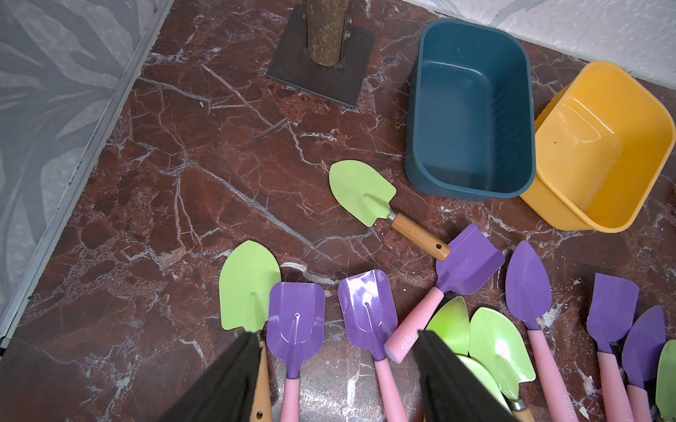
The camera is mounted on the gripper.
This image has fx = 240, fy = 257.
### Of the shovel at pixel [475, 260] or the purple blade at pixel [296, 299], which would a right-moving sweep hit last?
the shovel

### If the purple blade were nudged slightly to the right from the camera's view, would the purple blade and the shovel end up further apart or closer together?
closer together

